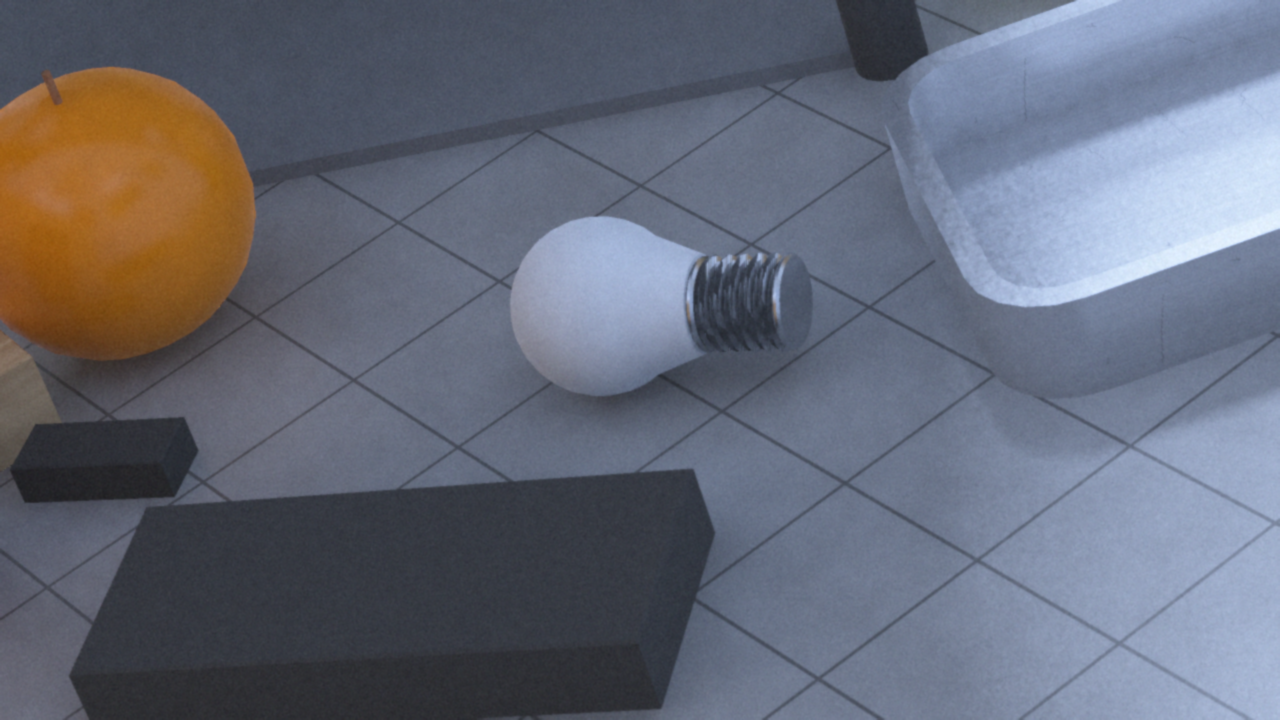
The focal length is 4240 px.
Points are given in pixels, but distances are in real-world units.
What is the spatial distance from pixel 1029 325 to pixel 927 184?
2.60 inches

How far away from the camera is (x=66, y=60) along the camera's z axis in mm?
1330

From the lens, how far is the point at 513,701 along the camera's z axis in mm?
1024

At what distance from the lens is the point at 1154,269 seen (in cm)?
105.1

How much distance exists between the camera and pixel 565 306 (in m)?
1.09

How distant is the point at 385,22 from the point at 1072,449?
33.1cm

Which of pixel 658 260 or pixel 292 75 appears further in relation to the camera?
pixel 292 75

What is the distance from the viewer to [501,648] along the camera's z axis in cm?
101.4

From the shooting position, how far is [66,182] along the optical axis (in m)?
1.15

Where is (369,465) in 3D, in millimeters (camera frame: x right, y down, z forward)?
(-72, 28, 1127)

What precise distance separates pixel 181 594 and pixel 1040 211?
0.823 ft

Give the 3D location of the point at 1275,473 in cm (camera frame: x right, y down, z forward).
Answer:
(15.3, 2.7, 102.3)

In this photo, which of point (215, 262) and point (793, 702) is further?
point (215, 262)

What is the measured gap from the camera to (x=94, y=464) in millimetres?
1139

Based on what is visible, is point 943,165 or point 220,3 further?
point 220,3

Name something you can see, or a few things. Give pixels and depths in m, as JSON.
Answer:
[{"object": "block", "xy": [104, 460], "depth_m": 1.139}]

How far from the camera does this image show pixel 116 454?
1140mm

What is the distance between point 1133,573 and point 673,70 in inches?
11.03
